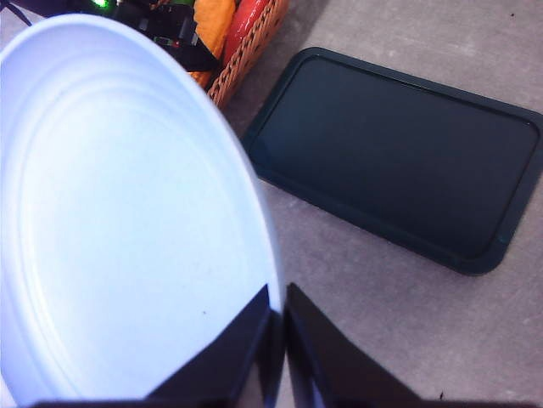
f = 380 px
am i right that the surface at 415,113 is further from camera than the surface at 178,195
A. Yes B. No
Answer:
A
Report the depth value at the surface at 218,229.
A. 6.7 cm B. 31.5 cm C. 3.1 cm D. 14.5 cm
Answer:
D
How much distance separates the camera from the surface at 290,82?
A. 42.5 cm B. 30.2 cm
Answer:
A
